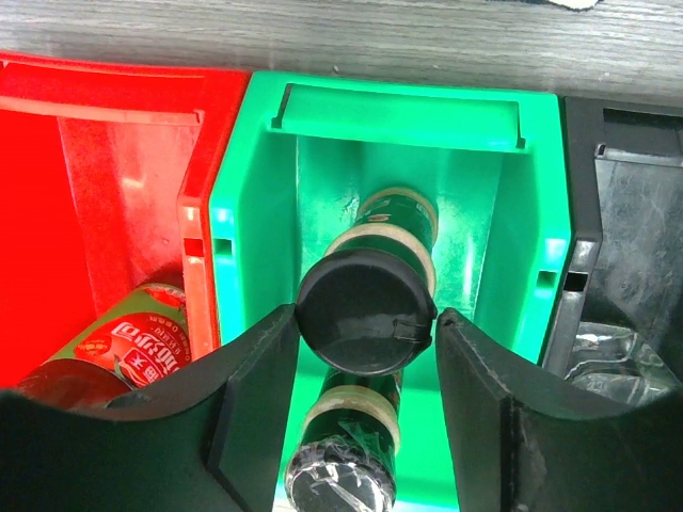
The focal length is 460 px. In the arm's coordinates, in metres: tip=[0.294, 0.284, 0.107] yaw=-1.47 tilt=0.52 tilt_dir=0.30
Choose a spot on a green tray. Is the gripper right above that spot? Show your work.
Green tray: at (453, 136)
Going straight down, the gripper lands at: (363, 317)
Error right in the image ≈ 0.028 m
Error up in the image ≈ 0.052 m
Image right, in the arm's axes = (cos(yaw), sin(yaw)) = (cos(-1.47), sin(-1.47)) = (0.101, -0.995)
Image up, in the arm's axes = (-sin(yaw), cos(yaw)) = (0.995, 0.101)
Move = error right · image right + error up · image up = 0.028 · (0.101, -0.995) + 0.052 · (0.995, 0.101) = (0.055, -0.023) m
Goal = tip + move = (0.294, 0.284) + (0.055, -0.023) = (0.349, 0.261) m
Distance to move = √(0.055² + (-0.023)²) = 0.060 m
Lined up (within 0.02 m)? 0.060 ≥ 0.02, so no
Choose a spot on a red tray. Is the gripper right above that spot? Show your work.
Red tray: at (72, 143)
Going straight down, the gripper lands at: (363, 317)
Error right in the image ≈ -0.159 m
Error up in the image ≈ 0.044 m
Image right, in the arm's axes = (cos(yaw), sin(yaw)) = (cos(-1.47), sin(-1.47)) = (0.101, -0.995)
Image up, in the arm's axes = (-sin(yaw), cos(yaw)) = (0.995, 0.101)
Move = error right · image right + error up · image up = -0.159 · (0.101, -0.995) + 0.044 · (0.995, 0.101) = (0.028, 0.163) m
Goal = tip + move = (0.294, 0.284) + (0.028, 0.163) = (0.322, 0.447) m
Distance to move = √(0.028² + 0.163²) = 0.165 m
Lined up (within 0.02 m)? 0.165 ≥ 0.02, so no
